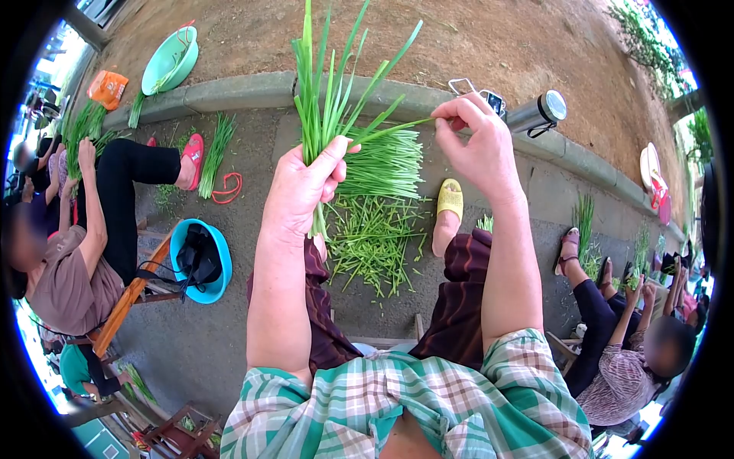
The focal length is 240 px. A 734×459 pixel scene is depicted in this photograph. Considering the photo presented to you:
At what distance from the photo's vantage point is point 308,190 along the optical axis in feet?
0.760

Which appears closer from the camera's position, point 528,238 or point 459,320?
point 528,238

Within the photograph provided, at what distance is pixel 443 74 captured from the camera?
690 mm

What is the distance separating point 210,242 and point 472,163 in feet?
2.856

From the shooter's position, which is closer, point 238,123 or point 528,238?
point 528,238

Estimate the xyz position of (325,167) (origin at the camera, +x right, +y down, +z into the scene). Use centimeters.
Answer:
(-4.1, -5.4, 24.4)

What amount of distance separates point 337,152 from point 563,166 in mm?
1012

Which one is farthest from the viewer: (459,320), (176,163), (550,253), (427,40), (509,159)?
(550,253)

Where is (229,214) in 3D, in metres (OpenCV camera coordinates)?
(-0.515, -0.014, 0.799)

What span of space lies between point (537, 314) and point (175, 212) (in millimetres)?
1246

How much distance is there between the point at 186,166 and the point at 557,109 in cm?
126.8

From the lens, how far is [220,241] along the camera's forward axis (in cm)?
70.8

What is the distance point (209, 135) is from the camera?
2.593ft

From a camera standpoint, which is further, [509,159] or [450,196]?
[450,196]

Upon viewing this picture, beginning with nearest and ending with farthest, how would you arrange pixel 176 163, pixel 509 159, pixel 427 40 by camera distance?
pixel 509 159 < pixel 176 163 < pixel 427 40

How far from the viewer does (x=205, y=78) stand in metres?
0.676

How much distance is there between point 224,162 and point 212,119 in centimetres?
22.1

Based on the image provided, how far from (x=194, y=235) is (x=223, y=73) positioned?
0.649 metres

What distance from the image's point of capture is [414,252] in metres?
0.793

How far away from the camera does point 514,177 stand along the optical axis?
0.743ft

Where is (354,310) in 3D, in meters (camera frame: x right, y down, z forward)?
(-0.032, 0.332, 0.808)

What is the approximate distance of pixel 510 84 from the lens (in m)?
0.694

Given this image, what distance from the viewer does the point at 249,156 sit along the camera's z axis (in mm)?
792
